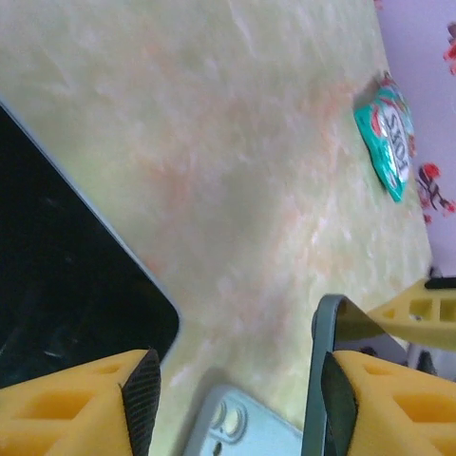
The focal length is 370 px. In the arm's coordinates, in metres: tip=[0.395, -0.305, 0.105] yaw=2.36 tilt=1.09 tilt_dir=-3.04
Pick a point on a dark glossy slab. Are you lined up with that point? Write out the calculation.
Dark glossy slab: at (29, 247)
Going straight down, the gripper lands at: (85, 332)
Offset right in the picture: about -0.025 m
Offset up in the picture: about 0.030 m
Picture right, in the arm's axes = (cos(yaw), sin(yaw)) = (cos(2.36), sin(2.36)) = (-0.710, 0.704)
Picture up, in the arm's axes = (-sin(yaw), cos(yaw)) = (-0.704, -0.710)
Move = offset right * picture right + offset up * picture up = -0.025 * (-0.710, 0.704) + 0.030 * (-0.704, -0.710) = (-0.003, -0.039) m
Target = tip + move = (0.395, -0.305) + (-0.003, -0.039) = (0.392, -0.344) m
Distance to move = sqrt((-0.003)^2 + (-0.039)^2) = 0.039 m
Lined up (within 0.02 m)? 0.039 >= 0.02, so no
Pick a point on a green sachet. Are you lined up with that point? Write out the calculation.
Green sachet: at (389, 138)
Going straight down, the gripper lands at: (85, 332)
Offset right in the picture: about 0.357 m
Offset up in the picture: about 0.223 m
Picture right, in the arm's axes = (cos(yaw), sin(yaw)) = (cos(2.36), sin(2.36)) = (-0.710, 0.704)
Picture up, in the arm's axes = (-sin(yaw), cos(yaw)) = (-0.704, -0.710)
Move = offset right * picture right + offset up * picture up = 0.357 * (-0.710, 0.704) + 0.223 * (-0.704, -0.710) = (-0.410, 0.093) m
Target = tip + move = (0.395, -0.305) + (-0.410, 0.093) = (-0.015, -0.212) m
Distance to move = sqrt((-0.410)^2 + 0.093^2) = 0.420 m
Lined up (within 0.02 m)? 0.420 >= 0.02, so no
